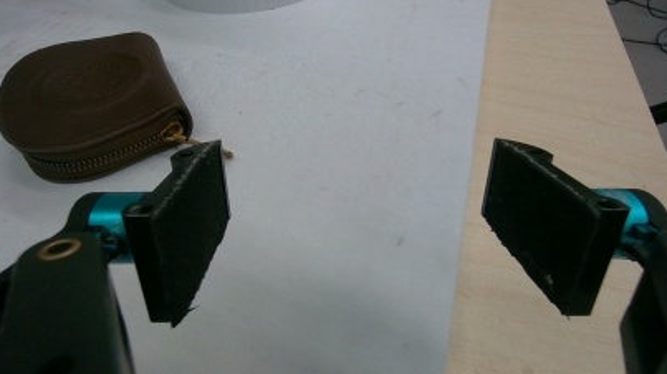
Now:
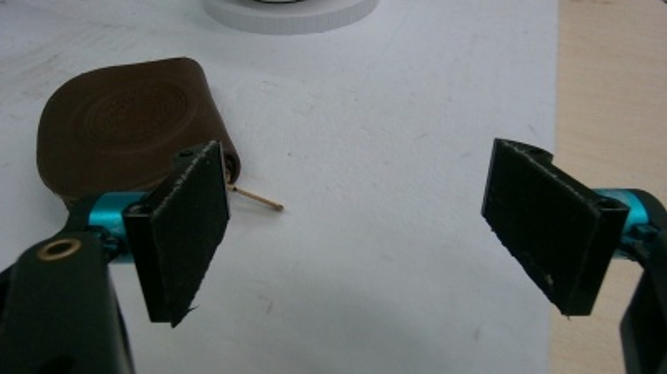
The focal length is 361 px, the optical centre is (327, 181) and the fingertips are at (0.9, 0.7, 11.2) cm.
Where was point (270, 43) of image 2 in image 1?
[224, 21]
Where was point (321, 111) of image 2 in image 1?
[270, 76]
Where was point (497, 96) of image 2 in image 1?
[431, 55]
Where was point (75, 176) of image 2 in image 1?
[36, 132]
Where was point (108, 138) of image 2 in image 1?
[66, 100]
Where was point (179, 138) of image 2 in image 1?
[133, 96]
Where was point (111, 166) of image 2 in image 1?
[70, 122]
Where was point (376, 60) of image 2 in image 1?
[323, 30]
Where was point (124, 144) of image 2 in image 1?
[82, 104]
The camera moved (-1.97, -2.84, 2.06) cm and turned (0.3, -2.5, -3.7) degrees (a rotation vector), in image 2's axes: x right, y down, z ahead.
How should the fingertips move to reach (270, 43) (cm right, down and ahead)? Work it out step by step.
Match in image 1: (224, 21)
Lens distortion: small
Corrected for the turn = (224, 21) rotated by (-0.3, 2.5, 3.7) degrees = (251, 19)
Disparity in y = 19 − 43 = -24 px
Pixels from centre = 19 − 181 = -162 px
Depth = (focal length × move down − pixels from centre × move ahead) / disparity = (361 × (-2.84) − (-162) × 2.06) / (-24) = (-1025.24 − (-333.72)) / (-24) = -691.52 / (-24) = 28.8 cm
Right of the camera = (x − centre x) × depth / focal length = (270 − 327) × 28.8 / 361 = -4.5 cm
Down from the camera = (y − centre y) × depth / focal length = (43 − 181) × 28.8 / 361 = -11.0 cm
Offset = (right, down, depth) − fingertips = (-4.5, -11.0, 28.8) − (0.9, 0.7, 11.2) = (-5.4, -11.7, 17.6) cm
Between the fingers? no
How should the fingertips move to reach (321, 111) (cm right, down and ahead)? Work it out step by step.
Match in image 1: (270, 76)
Lens distortion: small
Corrected for the turn = (270, 76) rotated by (-0.3, 2.5, 3.7) degrees = (293, 76)
Disparity in y = 76 − 111 = -35 px
Pixels from centre = 76 − 181 = -105 px
Depth = (focal length × move down − pixels from centre × move ahead) / disparity = (361 × (-2.84) − (-105) × 2.06) / (-35) = (-1025.24 − (-216.3)) / (-35) = -808.94 / (-35) = 23.1 cm
Right of the camera = (x − centre x) × depth / focal length = (321 − 327) × 23.1 / 361 = -0.4 cm
Down from the camera = (y − centre y) × depth / focal length = (111 − 181) × 23.1 / 361 = -4.5 cm
Offset = (right, down, depth) − fingertips = (-0.4, -4.5, 23.1) − (0.9, 0.7, 11.2) = (-1.3, -5.2, 11.9) cm
Between the fingers? no
